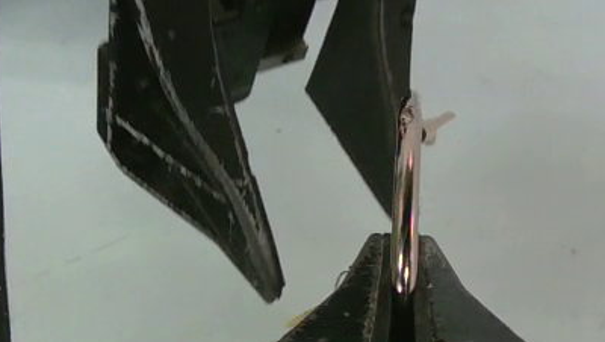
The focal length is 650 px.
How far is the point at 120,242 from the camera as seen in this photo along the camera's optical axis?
46.1 cm

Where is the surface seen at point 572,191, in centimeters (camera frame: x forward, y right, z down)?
(57.5, 25.1, 1.9)

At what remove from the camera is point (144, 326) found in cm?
43.6

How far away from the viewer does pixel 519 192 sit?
561 mm

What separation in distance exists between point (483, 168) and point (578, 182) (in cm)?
10.1

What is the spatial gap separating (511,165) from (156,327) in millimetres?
332

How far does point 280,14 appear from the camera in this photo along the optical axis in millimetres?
236

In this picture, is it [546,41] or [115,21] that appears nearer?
[115,21]

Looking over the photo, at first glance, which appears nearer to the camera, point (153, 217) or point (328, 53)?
point (328, 53)

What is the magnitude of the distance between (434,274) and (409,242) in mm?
17

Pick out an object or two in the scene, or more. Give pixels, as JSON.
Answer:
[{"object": "thin silver wire keyring", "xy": [409, 177]}]

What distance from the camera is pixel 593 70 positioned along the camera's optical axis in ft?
2.20

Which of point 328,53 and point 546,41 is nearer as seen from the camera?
point 328,53

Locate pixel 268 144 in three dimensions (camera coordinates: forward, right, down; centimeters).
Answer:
(52.6, -2.5, -2.1)

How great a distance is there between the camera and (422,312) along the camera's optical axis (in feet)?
0.31

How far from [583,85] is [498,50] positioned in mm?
101

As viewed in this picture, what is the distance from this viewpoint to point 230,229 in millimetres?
221

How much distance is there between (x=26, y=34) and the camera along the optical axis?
53.0 centimetres
